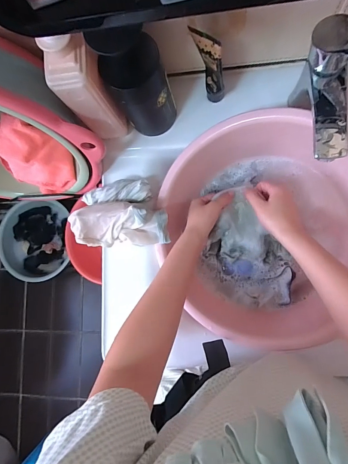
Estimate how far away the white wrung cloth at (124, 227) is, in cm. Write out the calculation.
Endpoints: (67, 223), (167, 220)
Real size ≈ 15.8 cm
Size in the image = √((167 - 67)² + (223 - 220)²) = 100 px
Focal length ≈ 290 px
Distance from the camera = focal length · real size / size in the image = 290 · 15.8 / 100 = 45.8 cm
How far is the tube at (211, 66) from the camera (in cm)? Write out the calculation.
Endpoints: (194, 27), (216, 102)
Real size ≈ 11.3 cm
Size in the image = √((216 - 194)² + (102 - 27)²) = 78 px
Distance from the camera = focal length · real size / size in the image = 290 · 11.3 / 78 = 42.0 cm
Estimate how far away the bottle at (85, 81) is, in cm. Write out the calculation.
Endpoints: (57, 35), (105, 139)
Real size ≈ 16.1 cm
Size in the image = √((105 - 57)² + (139 - 35)²) = 115 px
Distance from the camera = focal length · real size / size in the image = 290 · 16.1 / 115 = 40.6 cm
